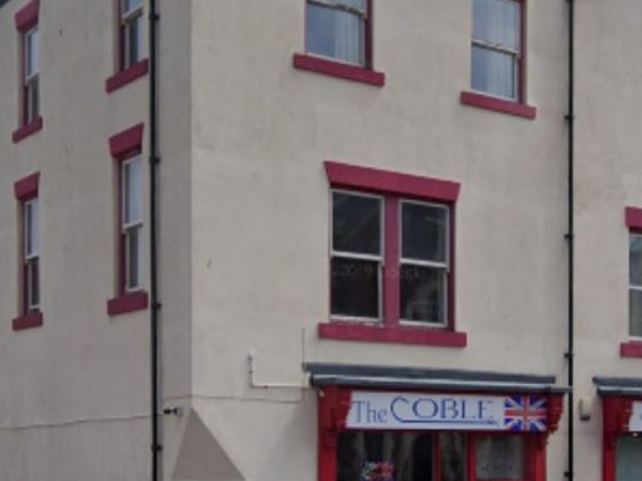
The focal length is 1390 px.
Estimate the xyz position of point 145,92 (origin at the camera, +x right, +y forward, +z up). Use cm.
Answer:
(-219, 1724, 185)

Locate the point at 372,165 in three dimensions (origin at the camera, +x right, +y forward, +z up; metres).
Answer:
(0.65, 17.64, 0.95)

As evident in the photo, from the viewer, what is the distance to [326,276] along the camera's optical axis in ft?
56.2

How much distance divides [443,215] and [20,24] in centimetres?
745

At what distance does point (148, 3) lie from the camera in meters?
17.1

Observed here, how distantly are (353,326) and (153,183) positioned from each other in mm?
3042

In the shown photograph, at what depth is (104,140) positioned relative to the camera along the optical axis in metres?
18.3

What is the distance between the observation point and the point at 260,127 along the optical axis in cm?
1675

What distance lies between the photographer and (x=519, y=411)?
1840cm

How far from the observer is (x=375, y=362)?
684 inches

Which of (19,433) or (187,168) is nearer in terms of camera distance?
(187,168)

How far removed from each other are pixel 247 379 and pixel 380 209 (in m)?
3.01

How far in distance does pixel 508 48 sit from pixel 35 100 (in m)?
7.12

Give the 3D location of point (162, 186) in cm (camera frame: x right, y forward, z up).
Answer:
(-193, 1675, 65)

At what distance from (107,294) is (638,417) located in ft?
25.6

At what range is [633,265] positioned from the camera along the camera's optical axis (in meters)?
20.6

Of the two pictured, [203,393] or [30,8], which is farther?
[30,8]

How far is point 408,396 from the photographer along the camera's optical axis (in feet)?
56.6

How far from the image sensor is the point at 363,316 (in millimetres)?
17586

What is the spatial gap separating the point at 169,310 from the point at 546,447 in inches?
230

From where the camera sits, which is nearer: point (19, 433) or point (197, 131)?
point (197, 131)
